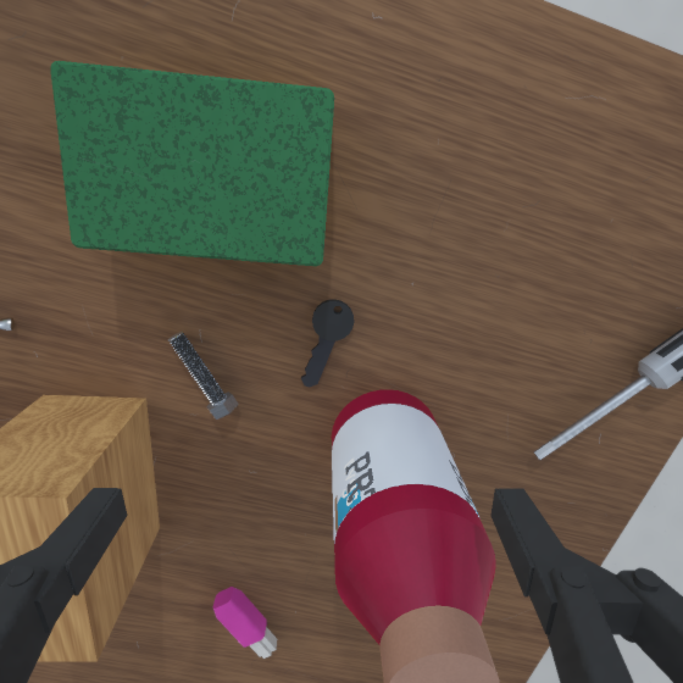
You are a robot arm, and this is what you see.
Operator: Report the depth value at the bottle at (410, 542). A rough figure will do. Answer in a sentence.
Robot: It's roughly 5 in from the lens.
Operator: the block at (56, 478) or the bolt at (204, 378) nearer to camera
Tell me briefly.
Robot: Looks like the block.
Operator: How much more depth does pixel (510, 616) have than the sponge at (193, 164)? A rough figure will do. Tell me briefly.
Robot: 5 in farther.
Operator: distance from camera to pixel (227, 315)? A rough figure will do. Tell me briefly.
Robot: 8 in.
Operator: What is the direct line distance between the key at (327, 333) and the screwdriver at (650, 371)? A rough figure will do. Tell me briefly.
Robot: About 6 in apart.
